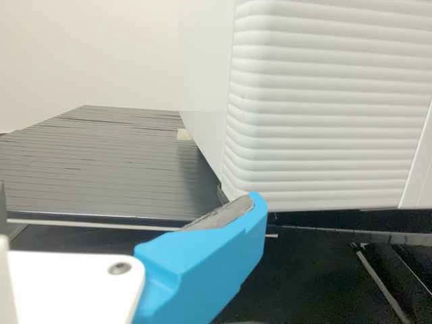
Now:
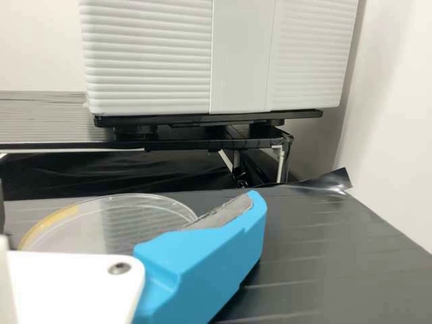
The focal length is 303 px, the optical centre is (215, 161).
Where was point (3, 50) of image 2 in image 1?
[91, 64]
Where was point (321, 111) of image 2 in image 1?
out of view
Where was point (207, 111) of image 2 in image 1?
[395, 207]
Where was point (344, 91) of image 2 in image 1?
out of view
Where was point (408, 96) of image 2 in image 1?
out of view
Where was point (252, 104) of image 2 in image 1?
out of view
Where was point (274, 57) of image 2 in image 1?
out of view
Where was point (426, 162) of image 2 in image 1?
out of view
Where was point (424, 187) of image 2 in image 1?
out of view
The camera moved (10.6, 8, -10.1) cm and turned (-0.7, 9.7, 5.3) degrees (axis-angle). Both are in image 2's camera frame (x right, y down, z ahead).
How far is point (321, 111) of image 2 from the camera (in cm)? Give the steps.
Match in image 1: out of view, so can't triangulate
Depth ~ 45.0 cm
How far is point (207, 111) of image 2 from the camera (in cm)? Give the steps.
Match in image 1: (395, 207)
Lens distortion: small
Corrected for the turn = (395, 207) rotated by (0.7, -9.7, -5.3) degrees = (334, 187)
Parallax in x = 334 - 207 = 127 px
Pixels from centre = 334 - 215 = 119 px
Depth = (focal length * move right - pixels from centre * move ahead) / parallax = (303 * 10.6 - 119 * (-10.1)) / 127 = (3211.8 - (-1201.9)) / 127 = 4413.7 / 127 = 34.8 cm
